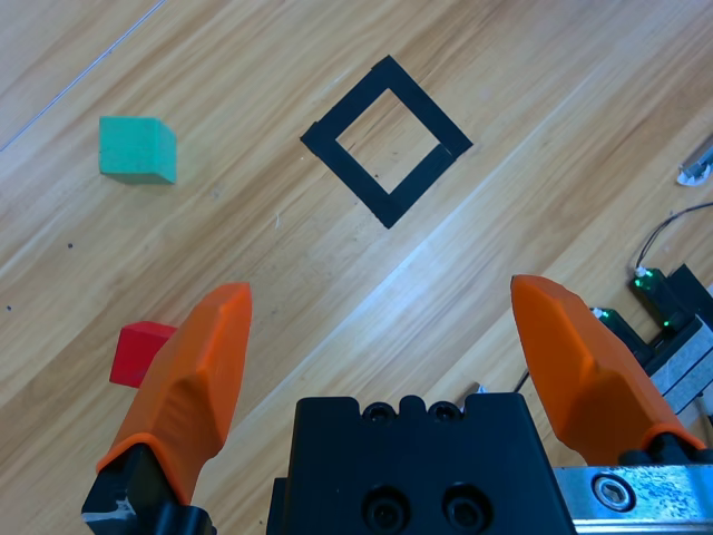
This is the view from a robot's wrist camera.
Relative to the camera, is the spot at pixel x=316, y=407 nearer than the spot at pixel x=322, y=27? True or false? true
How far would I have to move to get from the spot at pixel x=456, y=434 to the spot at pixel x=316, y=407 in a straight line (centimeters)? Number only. 2.6
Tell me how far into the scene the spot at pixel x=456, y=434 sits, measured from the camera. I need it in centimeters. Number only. 7.6
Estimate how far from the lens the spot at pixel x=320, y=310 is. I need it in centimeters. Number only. 35.7
